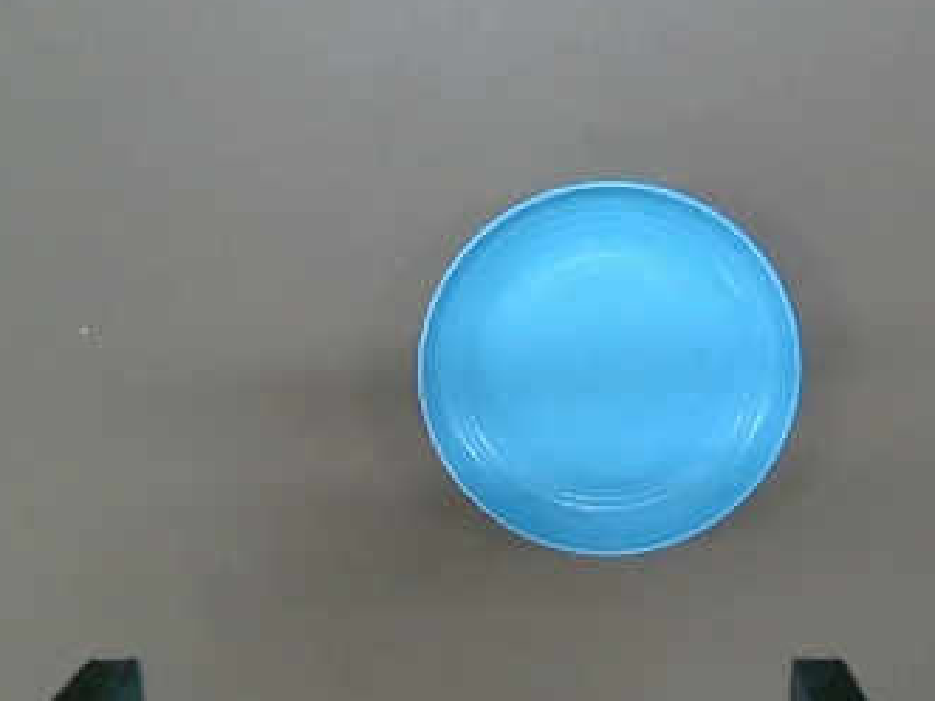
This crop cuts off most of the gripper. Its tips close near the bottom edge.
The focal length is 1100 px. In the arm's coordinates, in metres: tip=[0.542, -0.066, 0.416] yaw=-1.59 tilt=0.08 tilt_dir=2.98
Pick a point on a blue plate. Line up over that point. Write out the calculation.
Blue plate: at (608, 368)
Where the gripper would land: (528, 256)
Gap right in the image ~ 0.041 m
Gap up in the image ~ -0.061 m
Image right, in the arm's axes = (cos(yaw), sin(yaw)) = (cos(-1.59), sin(-1.59)) = (-0.019, -1.000)
Image up, in the arm's axes = (-sin(yaw), cos(yaw)) = (1.000, -0.019)
Move = gap right * image right + gap up * image up = 0.041 * (-0.019, -1.000) + (-0.061) * (1.000, -0.019) = (-0.062, -0.040) m
Goal = tip + move = (0.542, -0.066) + (-0.062, -0.040) = (0.480, -0.106) m
Distance to move = sqrt((-0.062)**2 + (-0.040)**2) = 0.074 m
Lined up before moving (within 0.02 m)? 0.074 >= 0.02, so no
